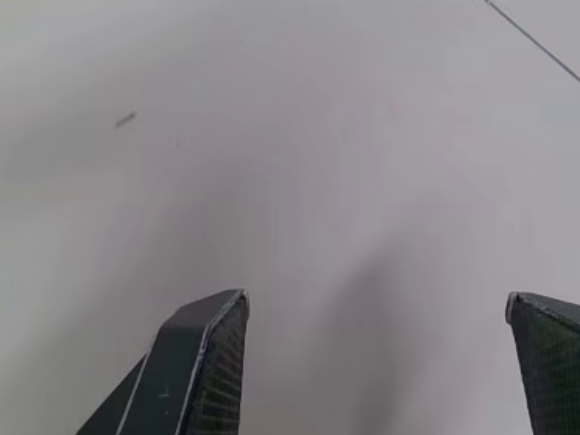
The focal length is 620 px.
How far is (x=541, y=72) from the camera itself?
8.92 inches

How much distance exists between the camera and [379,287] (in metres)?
0.151

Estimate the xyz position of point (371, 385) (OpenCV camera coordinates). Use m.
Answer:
(0.019, 0.038, 0.137)

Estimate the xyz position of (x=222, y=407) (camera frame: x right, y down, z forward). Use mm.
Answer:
(-9, 24, 76)

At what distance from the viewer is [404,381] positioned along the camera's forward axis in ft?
0.459

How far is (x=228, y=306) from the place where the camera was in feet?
0.288

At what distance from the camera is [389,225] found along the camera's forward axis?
0.529 ft

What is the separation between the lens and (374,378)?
0.453 feet

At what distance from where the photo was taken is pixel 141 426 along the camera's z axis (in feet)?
0.206

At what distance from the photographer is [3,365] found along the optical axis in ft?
0.378

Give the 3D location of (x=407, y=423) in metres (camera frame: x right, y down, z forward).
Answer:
(0.026, 0.046, 0.135)

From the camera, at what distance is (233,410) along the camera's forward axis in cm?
8.3
